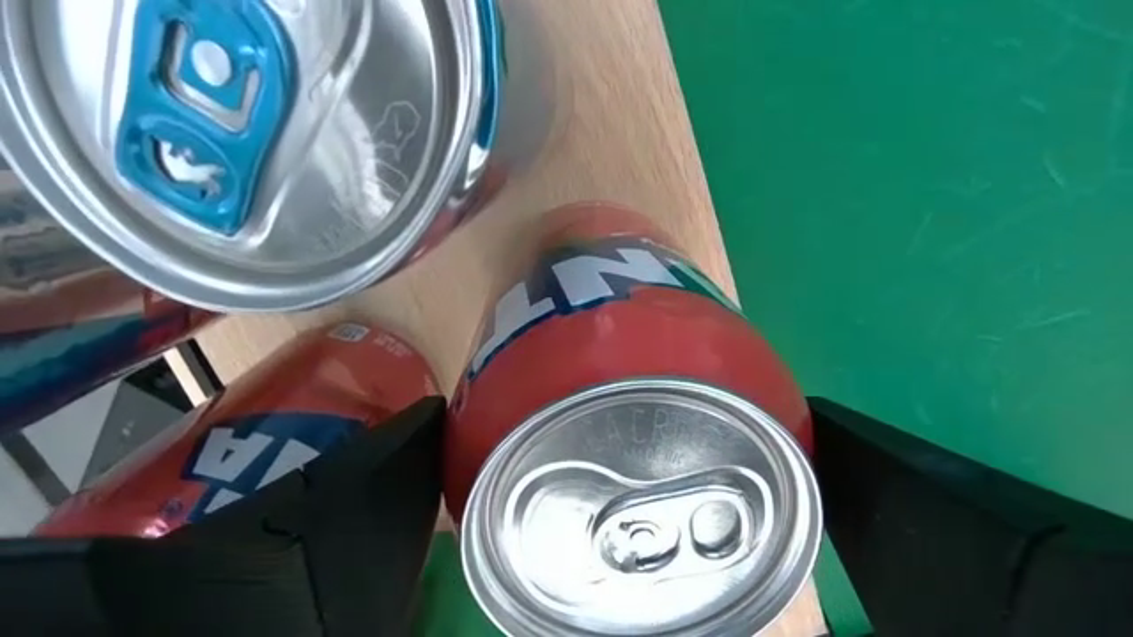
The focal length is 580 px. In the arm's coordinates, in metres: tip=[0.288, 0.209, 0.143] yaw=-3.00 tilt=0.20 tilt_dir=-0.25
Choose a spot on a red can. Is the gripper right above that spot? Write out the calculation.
Red can: pixel (639, 505)
Where the gripper would land: (624, 424)
Error right in the image ≈ 0.005 m
Error up in the image ≈ -0.002 m
Image right, in the arm's axes = (cos(yaw), sin(yaw)) = (cos(-3.00), sin(-3.00)) = (-0.990, -0.141)
Image up, in the arm's axes = (-sin(yaw), cos(yaw)) = (0.141, -0.990)
Move = error right · image right + error up · image up = 0.005 · (-0.990, -0.141) + (-0.002) · (0.141, -0.990) = (-0.005, 0.001) m
New position = tip + move = (0.288, 0.209) + (-0.005, 0.001) = (0.283, 0.210) m
Length of the move = √((-0.005)² + 0.001²) = 0.005 m
Lined up (within 0.02 m)? 0.005 < 0.02, so yes
